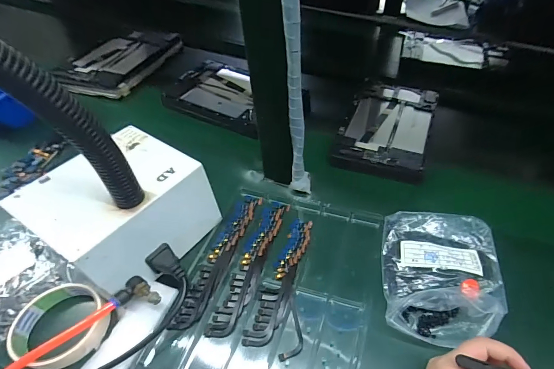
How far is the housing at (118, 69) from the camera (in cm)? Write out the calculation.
Edges: (71, 92), (178, 34)
Real size ≈ 26.0 cm
Apparent size = √((178 − 71)² + (92 − 34)²) = 122 px
Focal length ≈ 320 px
Distance from the camera = focal length × real size ÷ apparent size = 320 × 26.0 ÷ 122 = 68.2 cm
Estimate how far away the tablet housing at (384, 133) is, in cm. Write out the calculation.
Edges: (330, 151), (423, 170)
Real size ≈ 16.6 cm
Apparent size = √((423 − 330)² + (170 − 151)²) = 95 px
Distance from the camera = focal length × real size ÷ apparent size = 320 × 16.6 ÷ 95 = 55.9 cm
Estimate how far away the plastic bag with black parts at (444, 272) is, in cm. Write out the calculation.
Edges: (444, 213), (444, 347)
Real size ≈ 16.2 cm
Apparent size = 347 − 213 = 134 px
Distance from the camera = focal length × real size ÷ apparent size = 320 × 16.2 ÷ 134 = 38.7 cm
